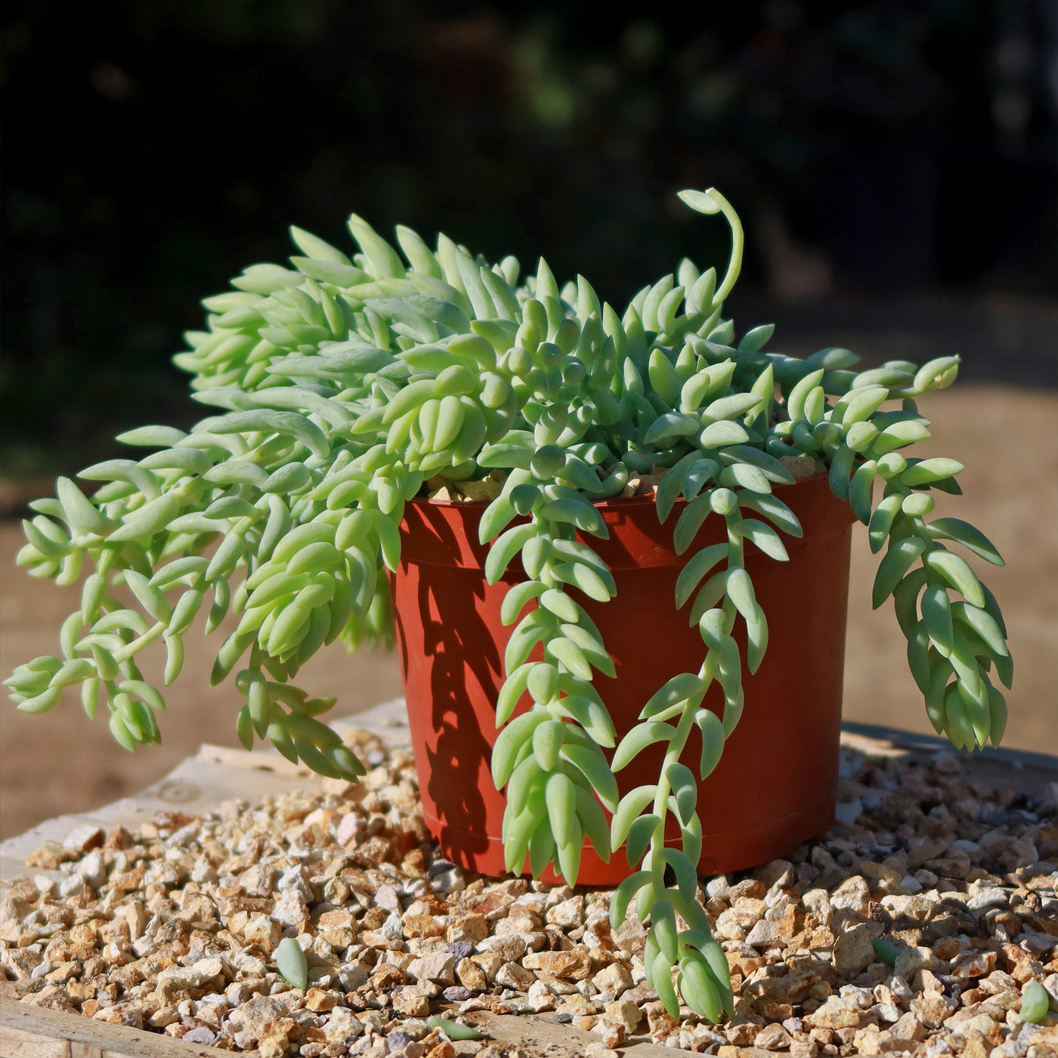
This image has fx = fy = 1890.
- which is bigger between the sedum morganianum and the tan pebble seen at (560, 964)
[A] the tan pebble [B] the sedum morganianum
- B
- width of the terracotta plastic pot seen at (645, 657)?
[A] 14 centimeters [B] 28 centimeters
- A
